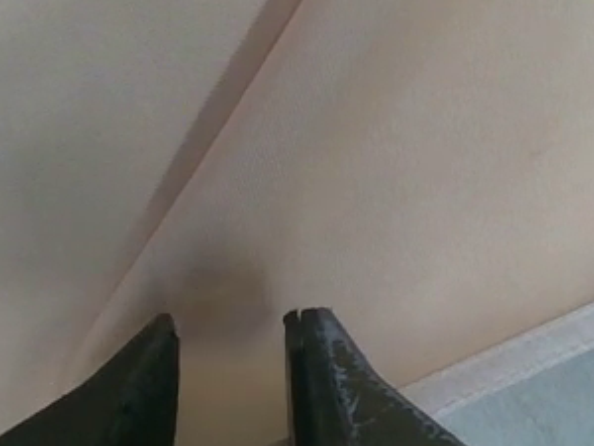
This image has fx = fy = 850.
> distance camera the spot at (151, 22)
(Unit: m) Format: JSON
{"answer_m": 0.130}
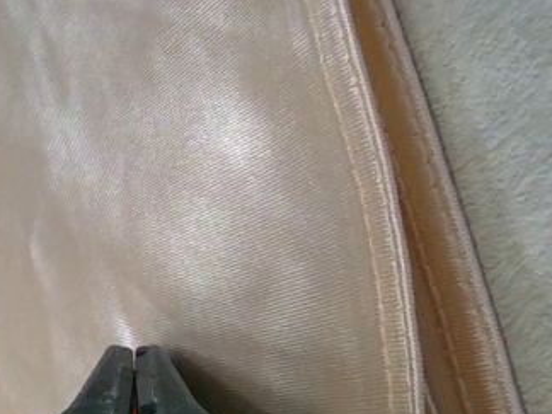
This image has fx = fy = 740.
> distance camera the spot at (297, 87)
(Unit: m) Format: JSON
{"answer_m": 0.115}
